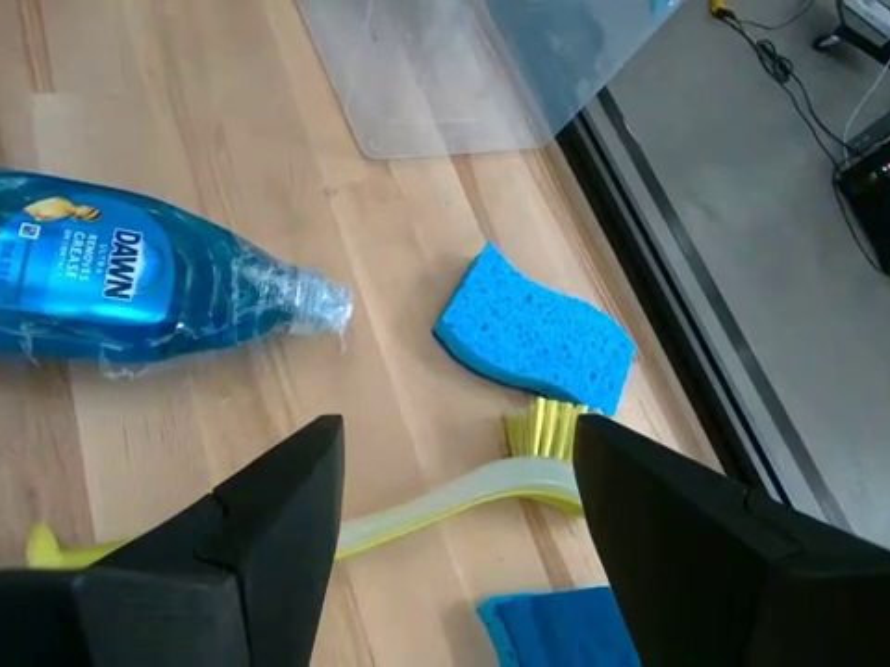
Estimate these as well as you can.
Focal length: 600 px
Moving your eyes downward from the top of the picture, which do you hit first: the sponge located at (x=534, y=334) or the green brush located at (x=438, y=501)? the sponge
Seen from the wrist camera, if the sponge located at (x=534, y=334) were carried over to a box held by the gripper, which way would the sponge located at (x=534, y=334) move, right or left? left
